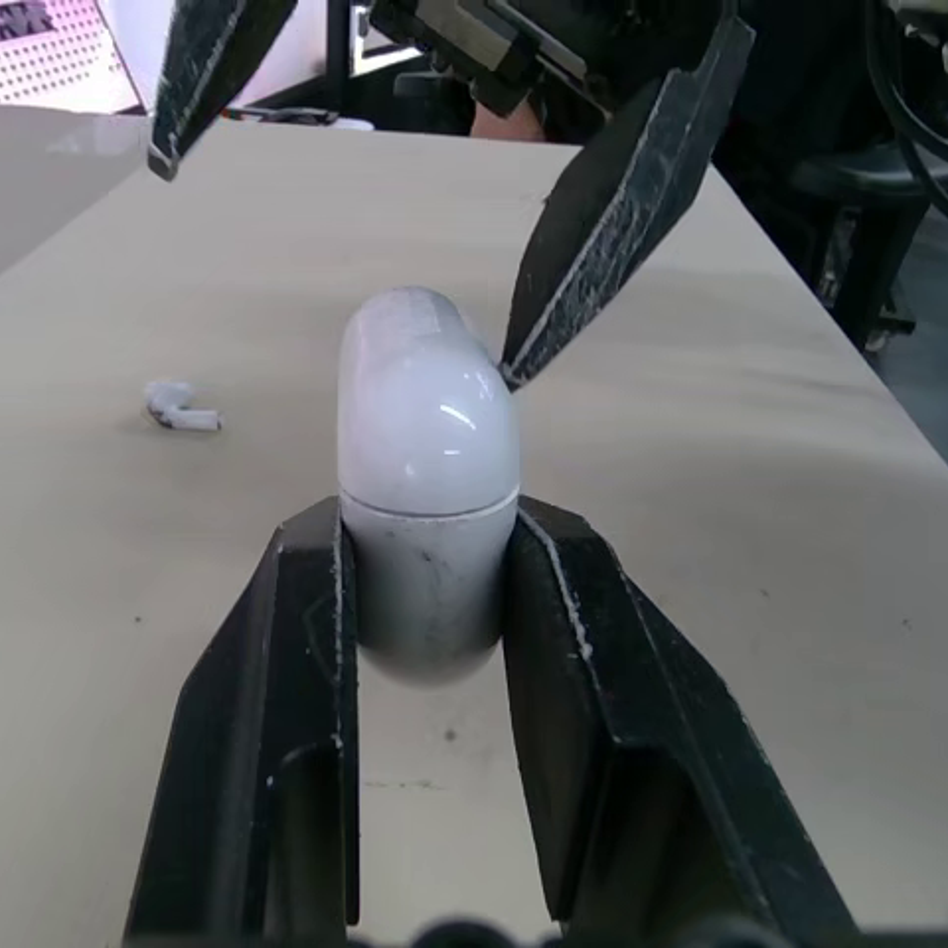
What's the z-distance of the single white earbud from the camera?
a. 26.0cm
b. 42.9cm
a.
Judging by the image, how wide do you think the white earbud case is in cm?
1.9cm.
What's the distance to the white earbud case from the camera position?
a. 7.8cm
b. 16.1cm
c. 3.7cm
a.
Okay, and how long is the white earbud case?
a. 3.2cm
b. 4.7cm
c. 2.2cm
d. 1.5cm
b.
